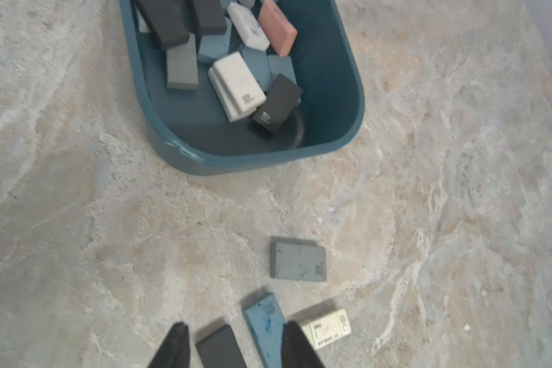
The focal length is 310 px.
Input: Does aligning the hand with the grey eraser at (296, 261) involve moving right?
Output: Yep.
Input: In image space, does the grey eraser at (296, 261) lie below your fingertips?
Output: Nope.
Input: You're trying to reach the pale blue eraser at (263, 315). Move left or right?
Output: Right.
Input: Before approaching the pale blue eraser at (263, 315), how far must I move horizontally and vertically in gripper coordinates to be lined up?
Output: 1.8 cm to the right and 9.9 cm down.
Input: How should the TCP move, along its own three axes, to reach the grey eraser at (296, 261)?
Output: 4.5 cm to the right, 8.1 cm down and 11.3 cm forward.
